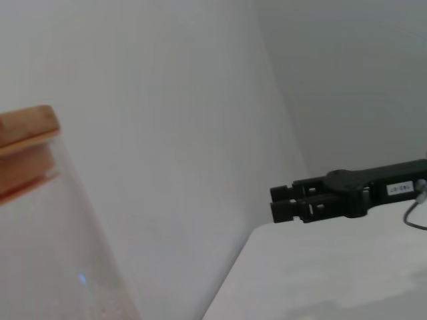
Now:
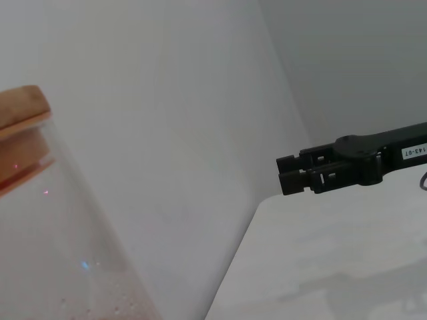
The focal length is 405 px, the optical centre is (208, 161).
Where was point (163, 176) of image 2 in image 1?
[159, 196]
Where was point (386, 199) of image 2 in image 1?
[376, 234]
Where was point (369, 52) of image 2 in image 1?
[367, 90]
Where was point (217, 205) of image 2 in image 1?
[210, 228]
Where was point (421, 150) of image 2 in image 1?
[405, 187]
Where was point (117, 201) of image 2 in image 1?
[112, 218]
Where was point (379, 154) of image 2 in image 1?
[366, 189]
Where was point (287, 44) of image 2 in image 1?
[289, 77]
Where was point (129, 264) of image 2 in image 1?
[120, 281]
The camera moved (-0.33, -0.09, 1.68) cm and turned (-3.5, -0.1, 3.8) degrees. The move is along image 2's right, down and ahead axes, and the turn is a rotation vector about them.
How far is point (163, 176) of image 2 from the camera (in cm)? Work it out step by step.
Match in image 1: (159, 196)
Lens distortion: small
Without the rotation = (159, 196) rotated by (3.5, 0.1, -3.8) degrees = (161, 174)
Parallax in x = 161 − 163 = -2 px, too small to triangulate
Depth by eye ≈ 53.6 cm
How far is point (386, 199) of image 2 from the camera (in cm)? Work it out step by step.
Match in image 1: (376, 234)
Lens distortion: small
Without the rotation = (376, 234) rotated by (3.5, 0.1, -3.8) degrees = (379, 198)
Parallax in x = 379 − 386 = -7 px, too small to triangulate
Depth by eye ≈ 60.6 cm
